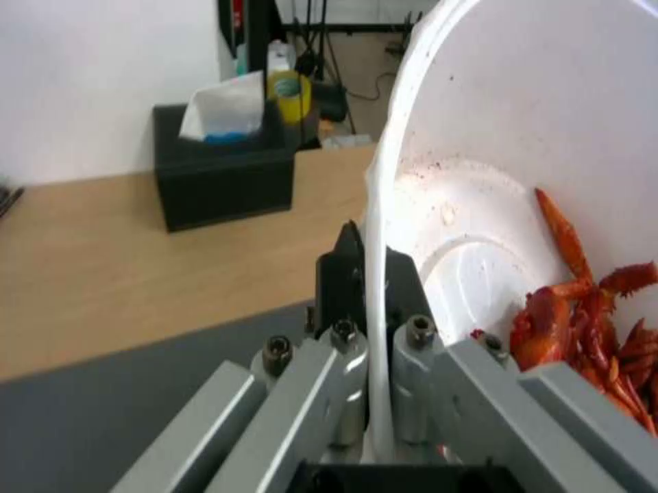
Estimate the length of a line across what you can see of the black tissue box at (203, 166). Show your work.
Real size ~ 20.6 cm
Edges: (155, 168), (293, 163)
Apparent size = sqrt((293 - 155)**2 + (168 - 163)**2) = 138 px
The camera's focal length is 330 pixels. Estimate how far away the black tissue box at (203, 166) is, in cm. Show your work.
Distance from the camera = focal length * real size / apparent size = 330 * 20.6 / 138 = 49.3 cm
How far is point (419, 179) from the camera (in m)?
0.210
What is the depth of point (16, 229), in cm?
50.7
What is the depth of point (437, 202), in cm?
21.2
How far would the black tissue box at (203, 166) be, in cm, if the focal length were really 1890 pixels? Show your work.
Distance from the camera = focal length * real size / apparent size = 1890 * 20.6 / 138 = 282.1 cm
